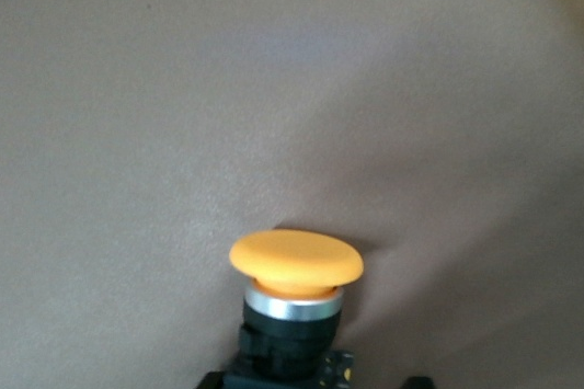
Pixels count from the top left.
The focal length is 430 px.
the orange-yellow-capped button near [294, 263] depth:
11 centimeters
